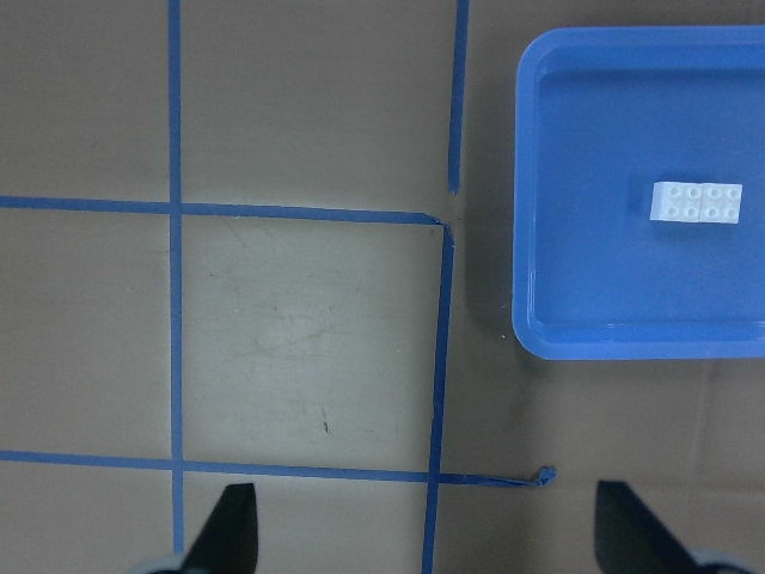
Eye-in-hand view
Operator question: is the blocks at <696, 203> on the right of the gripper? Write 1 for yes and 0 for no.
1
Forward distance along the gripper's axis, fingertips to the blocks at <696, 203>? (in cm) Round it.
around 30 centimetres
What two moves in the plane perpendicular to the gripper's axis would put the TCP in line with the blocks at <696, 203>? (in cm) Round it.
right by 24 centimetres, then up by 10 centimetres
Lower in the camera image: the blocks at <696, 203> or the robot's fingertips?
the robot's fingertips
